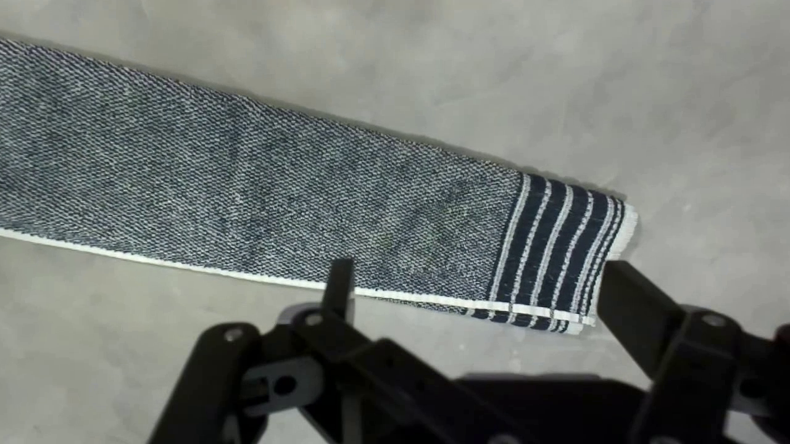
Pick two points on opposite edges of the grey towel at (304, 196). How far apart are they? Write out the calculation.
True size ~ 14.3 cm
Edge pixels: (287, 283), (320, 118)
Apparent size = sqrt((320 - 287)**2 + (283 - 118)**2) = 168 px
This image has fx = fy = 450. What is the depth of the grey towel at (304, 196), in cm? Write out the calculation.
Depth = focal length * true size / apparent size = 450 * 14.3 / 168 = 38.3 cm
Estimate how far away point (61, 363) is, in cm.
41.4
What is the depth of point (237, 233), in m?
0.37
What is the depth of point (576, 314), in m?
0.42
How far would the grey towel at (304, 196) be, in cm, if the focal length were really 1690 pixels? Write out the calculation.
Depth = focal length * true size / apparent size = 1690 * 14.3 / 168 = 143.9 cm
